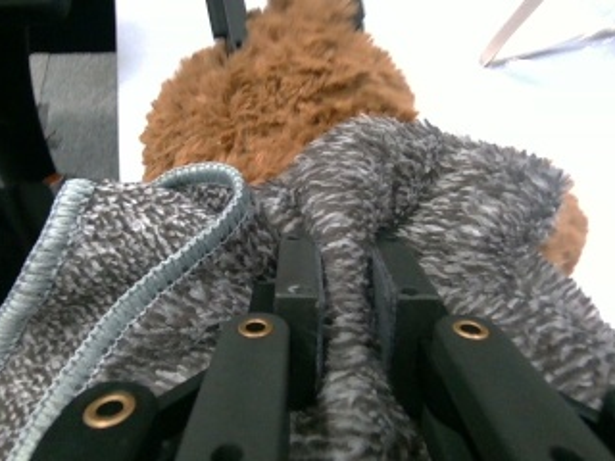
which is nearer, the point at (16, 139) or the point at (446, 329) the point at (446, 329)
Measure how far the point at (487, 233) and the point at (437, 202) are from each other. about 0.7 in
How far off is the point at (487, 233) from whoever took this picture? about 4.4 in
